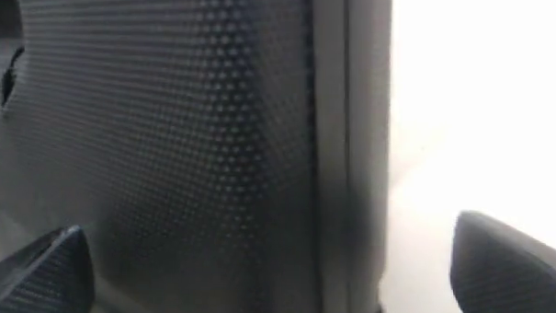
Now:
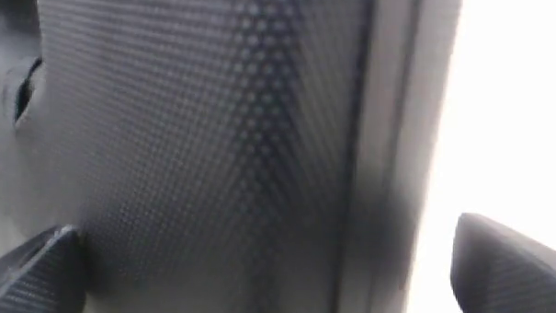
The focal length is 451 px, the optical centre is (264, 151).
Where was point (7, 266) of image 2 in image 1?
on the gripper
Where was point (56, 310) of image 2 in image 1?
on the gripper
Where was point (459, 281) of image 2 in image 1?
on the gripper
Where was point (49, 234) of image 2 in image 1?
on the gripper
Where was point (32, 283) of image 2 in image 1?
on the gripper
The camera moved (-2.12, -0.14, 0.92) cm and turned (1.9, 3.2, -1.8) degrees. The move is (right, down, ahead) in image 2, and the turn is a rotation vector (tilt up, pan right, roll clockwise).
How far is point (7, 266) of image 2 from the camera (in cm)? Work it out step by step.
In image 1: it moves with the camera, so can't triangulate
Depth ~ 9.2 cm
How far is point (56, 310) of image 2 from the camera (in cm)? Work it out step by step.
In image 1: it moves with the camera, so can't triangulate
Depth ~ 10.5 cm
